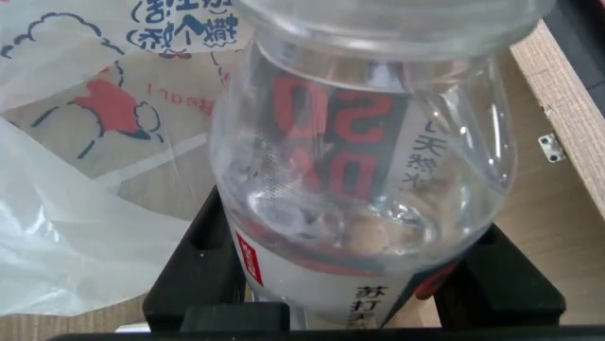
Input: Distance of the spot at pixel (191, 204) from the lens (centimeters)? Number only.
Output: 26.7
